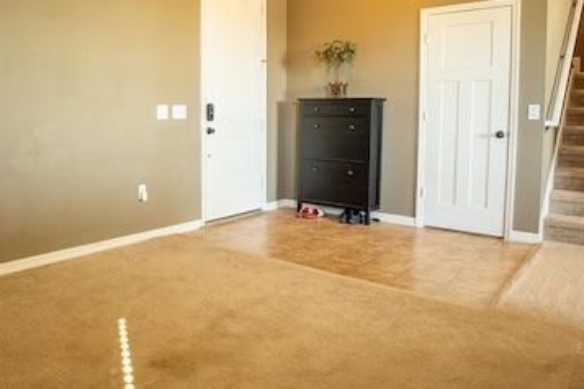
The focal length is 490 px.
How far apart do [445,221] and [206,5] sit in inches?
120

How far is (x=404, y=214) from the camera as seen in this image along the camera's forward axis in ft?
17.2

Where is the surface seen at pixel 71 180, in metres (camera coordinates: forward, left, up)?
(3.45, 1.64, 0.10)

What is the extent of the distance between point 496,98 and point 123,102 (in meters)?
3.24

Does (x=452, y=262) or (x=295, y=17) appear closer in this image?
(x=452, y=262)

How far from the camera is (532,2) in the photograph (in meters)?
4.40

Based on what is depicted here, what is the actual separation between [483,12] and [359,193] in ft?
6.46

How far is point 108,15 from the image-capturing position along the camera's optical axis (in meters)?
3.56

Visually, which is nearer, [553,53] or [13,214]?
[13,214]

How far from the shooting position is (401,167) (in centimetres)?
520

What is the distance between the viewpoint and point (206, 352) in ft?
7.54

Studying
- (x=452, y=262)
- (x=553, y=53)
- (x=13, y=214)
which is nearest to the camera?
(x=13, y=214)

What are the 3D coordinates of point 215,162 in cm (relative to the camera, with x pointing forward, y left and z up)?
(481, 77, 32)

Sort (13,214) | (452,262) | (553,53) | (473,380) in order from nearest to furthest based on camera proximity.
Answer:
1. (473,380)
2. (13,214)
3. (452,262)
4. (553,53)

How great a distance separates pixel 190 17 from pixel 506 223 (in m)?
3.32

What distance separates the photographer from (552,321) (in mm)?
2967

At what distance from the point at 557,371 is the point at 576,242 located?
262 centimetres

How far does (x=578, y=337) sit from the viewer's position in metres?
2.76

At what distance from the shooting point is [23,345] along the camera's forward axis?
2.21m

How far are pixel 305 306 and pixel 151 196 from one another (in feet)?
6.13

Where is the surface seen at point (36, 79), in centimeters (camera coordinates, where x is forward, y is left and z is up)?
(312, 177, 80)

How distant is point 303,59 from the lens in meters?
5.55

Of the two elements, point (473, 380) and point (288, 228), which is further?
point (288, 228)
